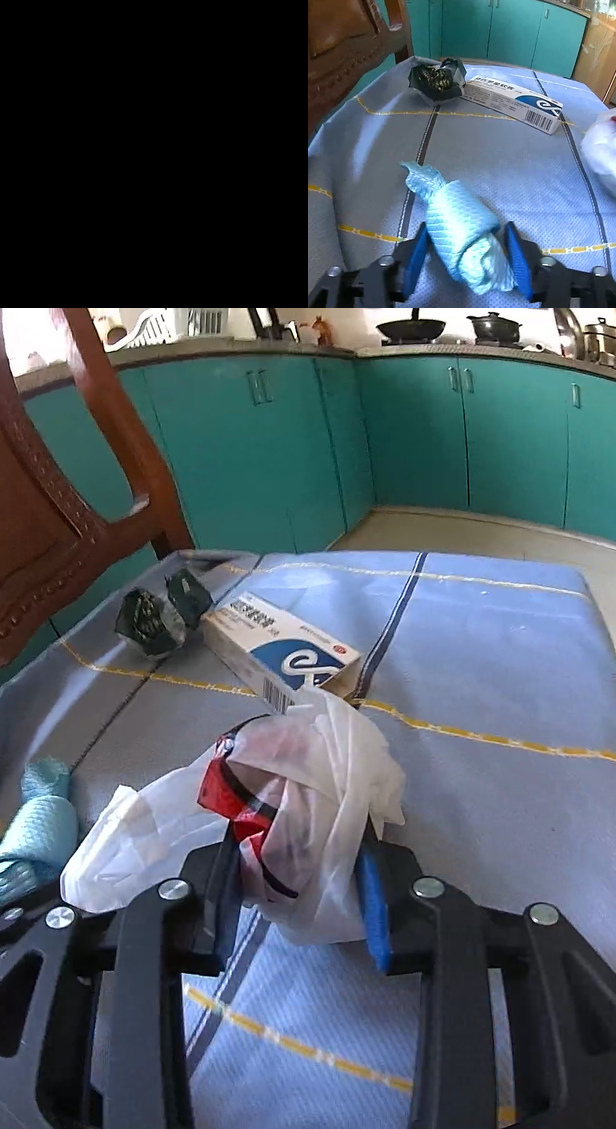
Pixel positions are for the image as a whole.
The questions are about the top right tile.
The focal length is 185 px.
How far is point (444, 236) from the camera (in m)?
0.098
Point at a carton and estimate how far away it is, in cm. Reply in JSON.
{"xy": [511, 104], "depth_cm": 20.4}
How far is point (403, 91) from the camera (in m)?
0.249
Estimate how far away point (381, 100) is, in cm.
22.3
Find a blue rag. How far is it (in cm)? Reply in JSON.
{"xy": [465, 230], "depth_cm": 9.5}
